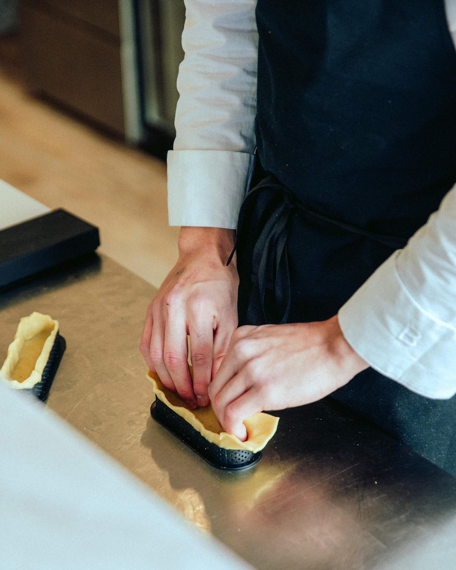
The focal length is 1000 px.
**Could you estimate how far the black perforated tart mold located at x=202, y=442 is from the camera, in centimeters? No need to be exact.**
95

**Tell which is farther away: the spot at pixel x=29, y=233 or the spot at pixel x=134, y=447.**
spot at pixel x=29, y=233

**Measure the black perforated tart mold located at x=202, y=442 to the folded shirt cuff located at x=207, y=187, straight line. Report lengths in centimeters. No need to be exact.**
29

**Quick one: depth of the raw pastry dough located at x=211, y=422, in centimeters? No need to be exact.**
98

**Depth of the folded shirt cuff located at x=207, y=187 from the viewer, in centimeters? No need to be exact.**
109

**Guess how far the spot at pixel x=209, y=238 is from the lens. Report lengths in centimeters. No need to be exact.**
109

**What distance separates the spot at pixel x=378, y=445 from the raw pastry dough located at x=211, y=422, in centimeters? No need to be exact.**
16

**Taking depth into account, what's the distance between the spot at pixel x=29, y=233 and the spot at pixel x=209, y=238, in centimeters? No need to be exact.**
27

